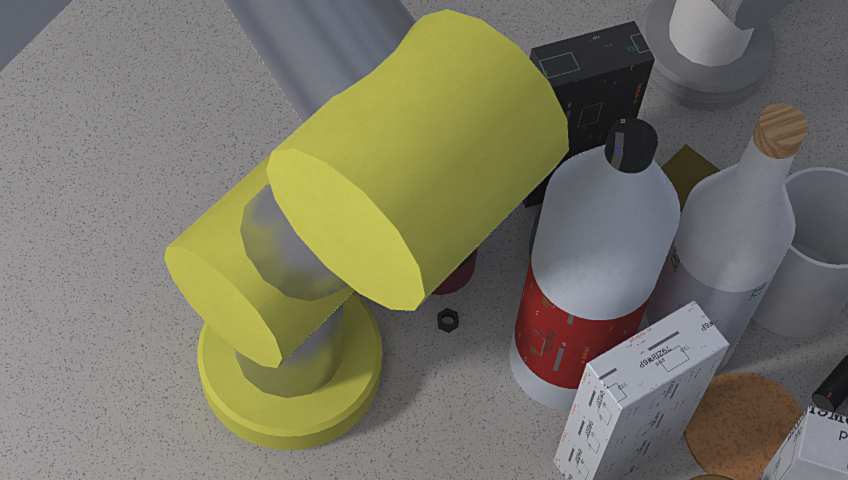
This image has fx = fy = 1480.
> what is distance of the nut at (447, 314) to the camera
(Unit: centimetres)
116.8 cm.
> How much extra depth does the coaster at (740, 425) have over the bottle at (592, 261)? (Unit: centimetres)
19.7 cm.
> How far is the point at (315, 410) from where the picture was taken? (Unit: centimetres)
109.0 cm.
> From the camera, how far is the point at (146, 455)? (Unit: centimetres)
110.3 cm.
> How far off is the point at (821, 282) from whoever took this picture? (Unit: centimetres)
109.9 cm.
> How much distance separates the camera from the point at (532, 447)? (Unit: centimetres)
112.1 cm.
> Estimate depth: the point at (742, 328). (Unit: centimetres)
109.5 cm.
